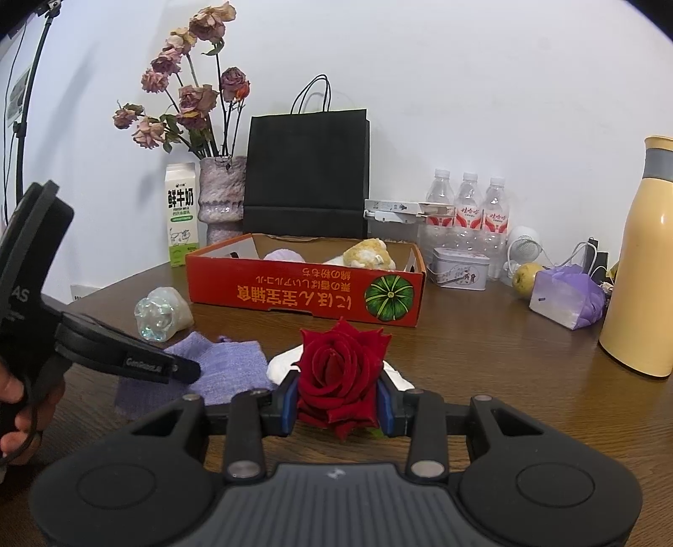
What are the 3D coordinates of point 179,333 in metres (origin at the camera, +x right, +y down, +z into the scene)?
(-0.186, 0.035, 0.336)

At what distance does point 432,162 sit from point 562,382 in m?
0.531

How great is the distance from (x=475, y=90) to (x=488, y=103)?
0.041m

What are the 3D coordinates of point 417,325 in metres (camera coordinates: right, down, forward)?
(0.103, 0.028, 0.392)

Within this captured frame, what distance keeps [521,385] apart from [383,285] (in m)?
0.194

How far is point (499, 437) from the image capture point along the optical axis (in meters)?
0.064

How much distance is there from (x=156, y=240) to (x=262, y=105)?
1.673ft

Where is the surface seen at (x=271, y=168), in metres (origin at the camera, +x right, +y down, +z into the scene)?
(-0.132, -0.275, 0.586)

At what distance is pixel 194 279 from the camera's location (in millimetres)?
416

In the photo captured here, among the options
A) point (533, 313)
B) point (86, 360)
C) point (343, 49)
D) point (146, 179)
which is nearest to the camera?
point (86, 360)

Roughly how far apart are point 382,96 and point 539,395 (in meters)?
0.656

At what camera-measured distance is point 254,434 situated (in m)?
0.070

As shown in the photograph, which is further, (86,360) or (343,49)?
(343,49)

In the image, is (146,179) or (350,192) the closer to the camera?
(350,192)

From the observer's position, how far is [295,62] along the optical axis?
589 millimetres

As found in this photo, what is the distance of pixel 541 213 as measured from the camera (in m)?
0.590

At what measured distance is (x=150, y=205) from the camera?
798 mm

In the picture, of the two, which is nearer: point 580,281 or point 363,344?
point 363,344

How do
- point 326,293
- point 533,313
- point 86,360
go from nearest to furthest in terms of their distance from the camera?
point 86,360
point 326,293
point 533,313

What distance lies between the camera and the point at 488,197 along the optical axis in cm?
59.5

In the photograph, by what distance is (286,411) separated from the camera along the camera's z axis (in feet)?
0.321

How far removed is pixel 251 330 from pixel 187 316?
7.8 centimetres

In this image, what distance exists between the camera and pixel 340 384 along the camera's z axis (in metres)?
0.123
